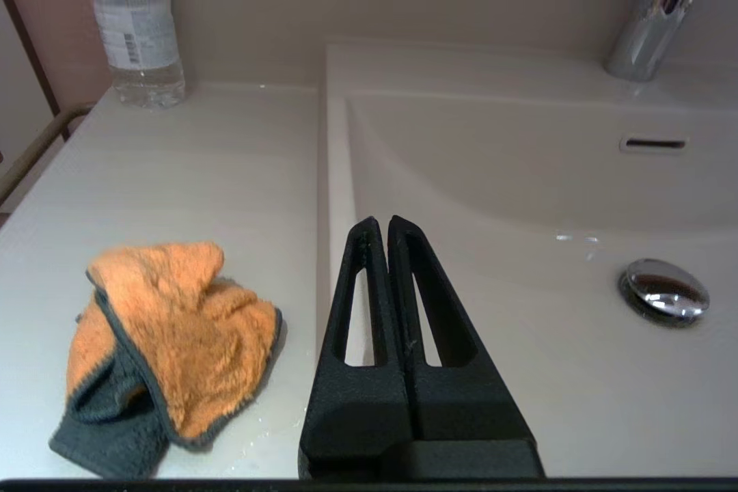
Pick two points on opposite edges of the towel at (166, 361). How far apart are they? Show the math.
Physical span ≈ 8.9 cm
Edges: (72, 341), (262, 382)
Span in pixels = sqrt((262 - 72)^2 + (382 - 341)^2) = 194 px
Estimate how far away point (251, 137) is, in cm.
42.1
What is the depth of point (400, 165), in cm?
37.7
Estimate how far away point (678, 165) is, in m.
0.38
